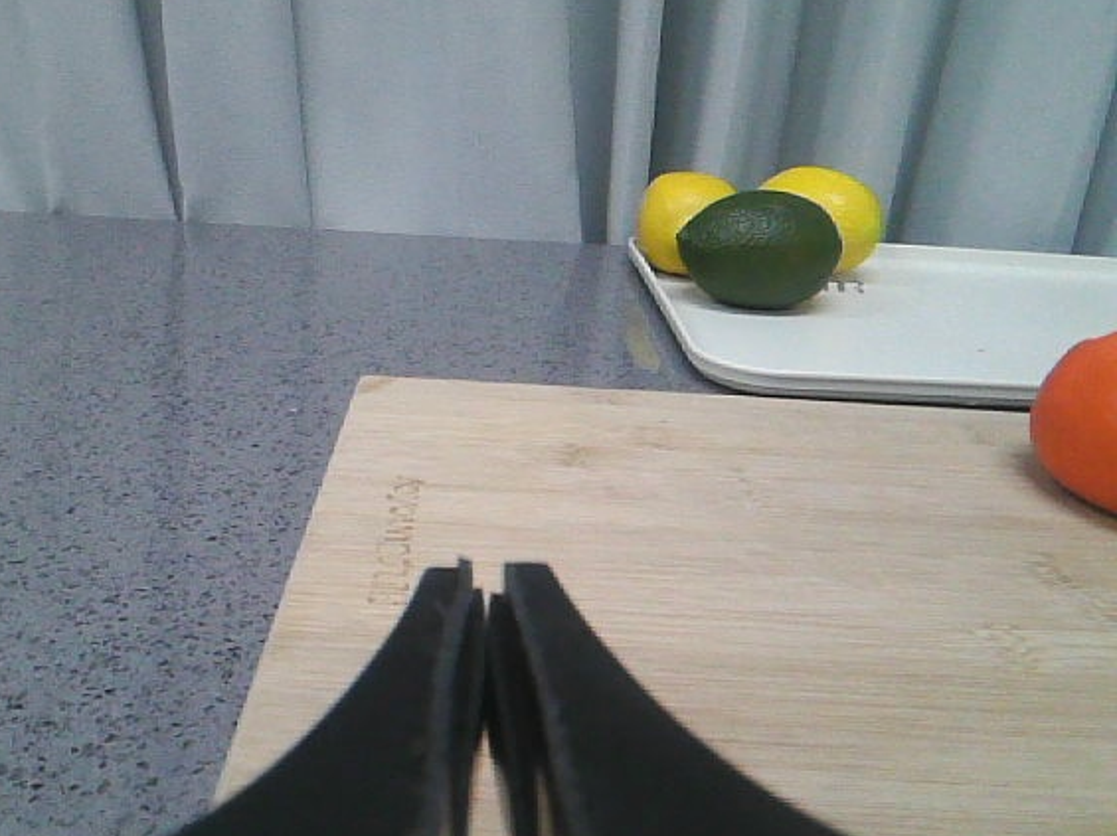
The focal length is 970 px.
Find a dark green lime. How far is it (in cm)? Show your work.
Pixel: (758, 248)
Edge pixels: (696, 282), (829, 216)
Size in the image = √((829 − 696)² + (282 − 216)²) = 148 px
Actual size ≈ 7.7 cm
Distance from the camera = focal length × actual size ÷ size in the image = 970 × 7.7 ÷ 148 = 50.5 cm
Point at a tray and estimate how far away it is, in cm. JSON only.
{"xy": [934, 327], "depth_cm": 53.2}
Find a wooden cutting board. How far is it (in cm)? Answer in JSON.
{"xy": [855, 589], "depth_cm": 26.3}
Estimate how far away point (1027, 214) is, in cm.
69.5
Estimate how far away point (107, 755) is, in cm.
21.0
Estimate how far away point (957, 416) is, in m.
0.384
